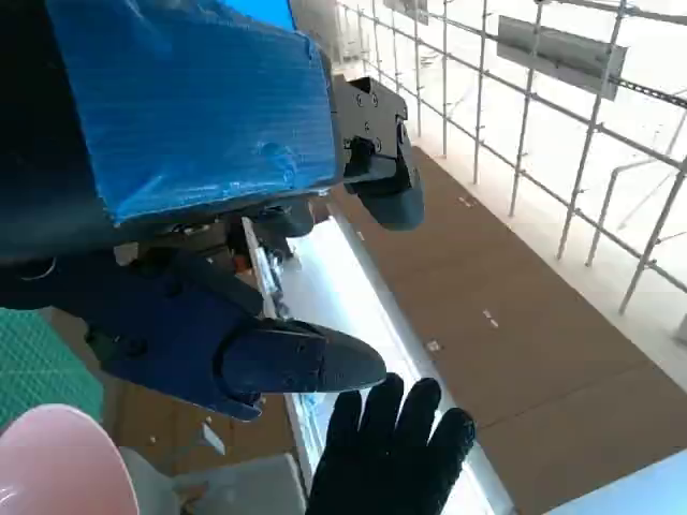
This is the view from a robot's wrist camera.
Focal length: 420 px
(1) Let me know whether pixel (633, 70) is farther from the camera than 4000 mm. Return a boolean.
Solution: False
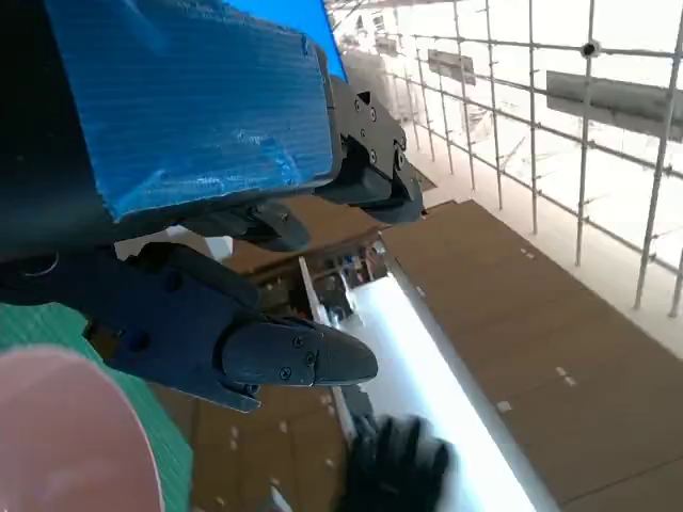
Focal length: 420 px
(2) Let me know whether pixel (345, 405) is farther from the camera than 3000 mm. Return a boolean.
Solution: False
